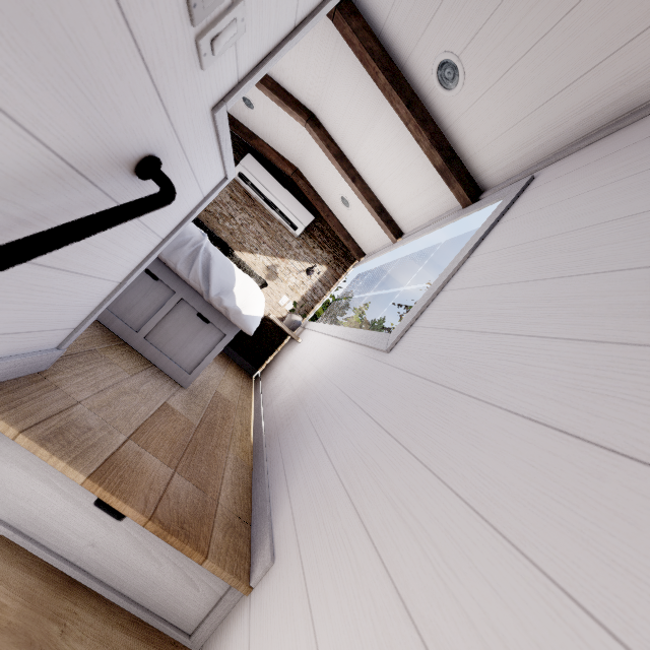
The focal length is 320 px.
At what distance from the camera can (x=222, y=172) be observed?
1.20 m

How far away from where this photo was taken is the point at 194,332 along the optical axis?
207 centimetres

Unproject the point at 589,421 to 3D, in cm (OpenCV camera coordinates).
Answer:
(48, 18, 59)

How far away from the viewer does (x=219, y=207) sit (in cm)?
418

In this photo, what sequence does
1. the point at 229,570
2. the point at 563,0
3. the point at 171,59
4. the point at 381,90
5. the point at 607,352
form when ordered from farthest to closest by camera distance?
the point at 381,90, the point at 563,0, the point at 229,570, the point at 607,352, the point at 171,59

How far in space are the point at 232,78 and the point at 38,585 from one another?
4.62 feet

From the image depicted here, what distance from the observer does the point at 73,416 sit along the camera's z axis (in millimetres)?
1075

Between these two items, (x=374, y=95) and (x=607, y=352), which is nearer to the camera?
(x=607, y=352)

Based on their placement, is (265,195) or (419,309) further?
(265,195)

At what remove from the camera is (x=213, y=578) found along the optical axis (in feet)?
3.37

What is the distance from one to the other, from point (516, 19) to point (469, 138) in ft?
1.93

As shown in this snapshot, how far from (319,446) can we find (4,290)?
112cm

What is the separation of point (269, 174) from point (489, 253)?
11.3ft

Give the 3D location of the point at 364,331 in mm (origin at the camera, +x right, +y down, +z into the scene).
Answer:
(236, 40, 1962)

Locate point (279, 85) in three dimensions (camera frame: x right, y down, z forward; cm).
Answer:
(-41, -215, 292)

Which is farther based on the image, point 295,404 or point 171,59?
point 295,404

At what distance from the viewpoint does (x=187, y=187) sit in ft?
3.46

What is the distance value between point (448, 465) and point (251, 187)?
420 centimetres

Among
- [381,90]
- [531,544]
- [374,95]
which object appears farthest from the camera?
[374,95]

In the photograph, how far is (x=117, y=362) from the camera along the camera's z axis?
5.46ft

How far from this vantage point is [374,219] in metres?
3.51

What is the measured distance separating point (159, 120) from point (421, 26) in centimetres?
170

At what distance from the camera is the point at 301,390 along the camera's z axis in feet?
7.20
